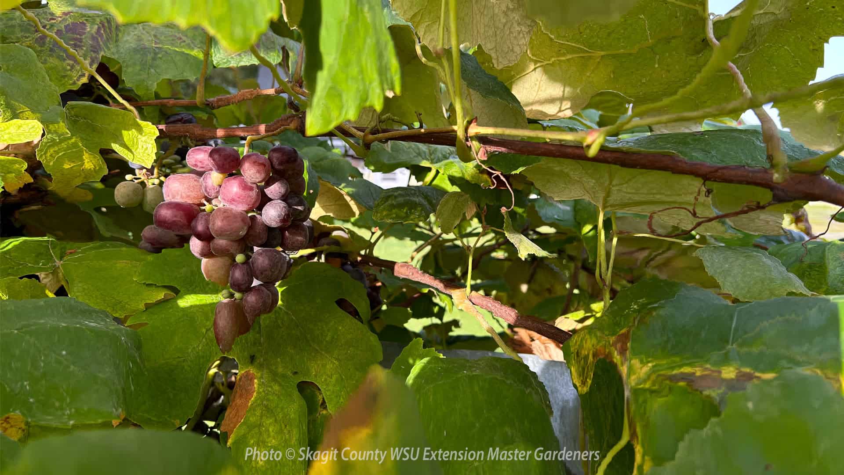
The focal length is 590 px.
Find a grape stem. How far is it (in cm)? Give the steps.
Position in the image: (77, 57)
Edges: (18, 5), (139, 117)
Size in the image = sqrt((139 - 18)^2 + (117 - 5)^2) = 165 px
Physical size: about 8.5 cm
Depth = focal length * physical size / size in the image = 590 * 8.5 / 165 = 30.4 cm
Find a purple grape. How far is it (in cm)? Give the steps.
Position in the image: (228, 323)
Edges: (224, 352), (231, 298)
Size in the image = sqrt((231 - 224)^2 + (352 - 298)^2) = 54 px
Physical size: about 2.6 cm
Depth = focal length * physical size / size in the image = 590 * 2.6 / 54 = 28.4 cm
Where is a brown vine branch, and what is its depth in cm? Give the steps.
Position in the image: (473, 297)
Edges: (358, 257), (570, 336)
Size in the image = sqrt((570 - 358)^2 + (336 - 257)^2) = 226 px
Physical size: about 12.4 cm
Depth = focal length * physical size / size in the image = 590 * 12.4 / 226 = 32.4 cm
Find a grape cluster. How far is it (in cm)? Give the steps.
Position in the image: (236, 226)
Edges: (230, 349), (234, 150)
Size in the image = sqrt((234 - 230)^2 + (349 - 150)^2) = 199 px
Physical size: about 10.0 cm
Depth = focal length * physical size / size in the image = 590 * 10.0 / 199 = 29.6 cm
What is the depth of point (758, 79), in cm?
29.9
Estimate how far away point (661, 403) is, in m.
0.189
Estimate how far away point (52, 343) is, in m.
0.213
